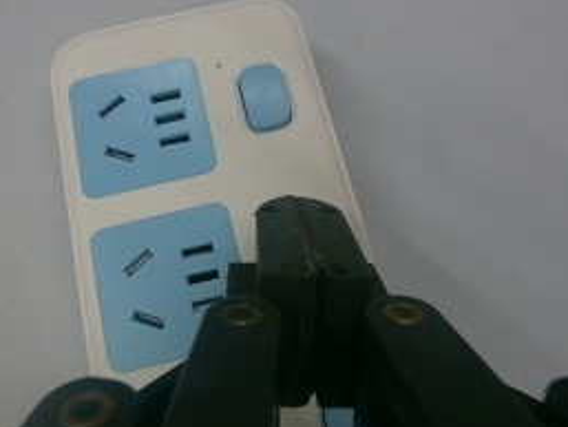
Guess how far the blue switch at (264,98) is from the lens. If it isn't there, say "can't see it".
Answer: 12.3 centimetres
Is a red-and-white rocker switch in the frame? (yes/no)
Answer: No
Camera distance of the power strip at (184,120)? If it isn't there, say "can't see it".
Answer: 12.2 centimetres
